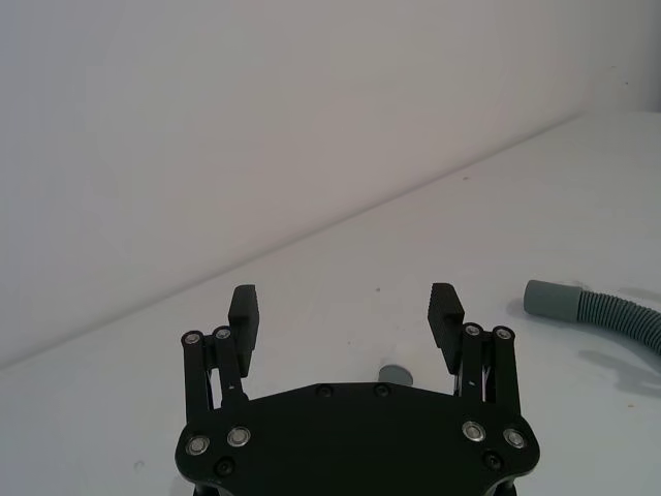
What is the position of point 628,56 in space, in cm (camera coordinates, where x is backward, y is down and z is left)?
(-82.6, -39.6, -61.4)

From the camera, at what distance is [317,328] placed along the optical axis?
39.5 cm

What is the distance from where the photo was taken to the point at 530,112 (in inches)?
28.58

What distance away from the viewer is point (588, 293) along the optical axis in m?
0.320

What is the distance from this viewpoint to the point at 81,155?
378 mm

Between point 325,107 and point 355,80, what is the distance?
5.4cm

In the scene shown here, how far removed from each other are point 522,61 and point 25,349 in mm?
797

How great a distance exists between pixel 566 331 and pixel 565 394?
0.067 meters

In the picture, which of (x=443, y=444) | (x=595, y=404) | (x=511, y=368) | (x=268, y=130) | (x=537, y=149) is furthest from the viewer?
(x=537, y=149)

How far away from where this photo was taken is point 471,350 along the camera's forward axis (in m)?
0.140

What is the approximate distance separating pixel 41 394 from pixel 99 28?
342 millimetres

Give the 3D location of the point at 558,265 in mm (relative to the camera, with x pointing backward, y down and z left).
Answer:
(-418, 16, -237)

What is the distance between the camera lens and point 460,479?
0.296ft

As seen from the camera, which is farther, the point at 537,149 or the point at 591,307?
the point at 537,149

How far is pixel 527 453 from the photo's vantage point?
9.7cm

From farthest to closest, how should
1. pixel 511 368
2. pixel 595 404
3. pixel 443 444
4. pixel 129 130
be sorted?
pixel 129 130, pixel 595 404, pixel 511 368, pixel 443 444

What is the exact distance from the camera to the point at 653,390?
0.282 metres

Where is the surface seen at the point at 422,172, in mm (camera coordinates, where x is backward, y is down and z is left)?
(-638, -121, -147)

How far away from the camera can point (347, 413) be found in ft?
0.351

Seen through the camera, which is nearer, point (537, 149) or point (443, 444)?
point (443, 444)

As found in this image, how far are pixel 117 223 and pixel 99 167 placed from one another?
60 millimetres

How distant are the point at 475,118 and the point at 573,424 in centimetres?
51.6

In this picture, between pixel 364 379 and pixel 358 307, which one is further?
pixel 358 307
